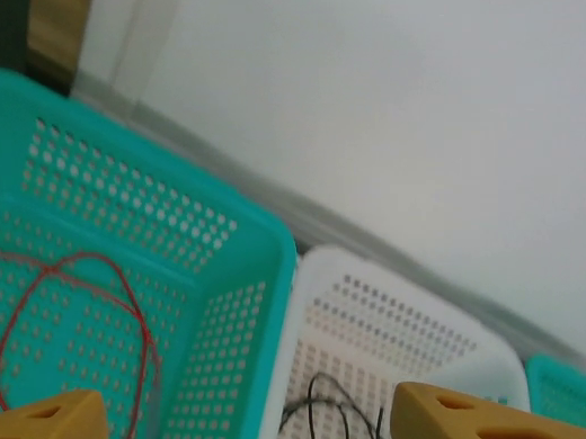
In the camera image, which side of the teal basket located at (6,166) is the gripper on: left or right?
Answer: Right.
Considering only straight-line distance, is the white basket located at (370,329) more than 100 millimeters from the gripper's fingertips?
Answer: Yes.
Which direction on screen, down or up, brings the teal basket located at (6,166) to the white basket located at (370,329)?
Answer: Down.
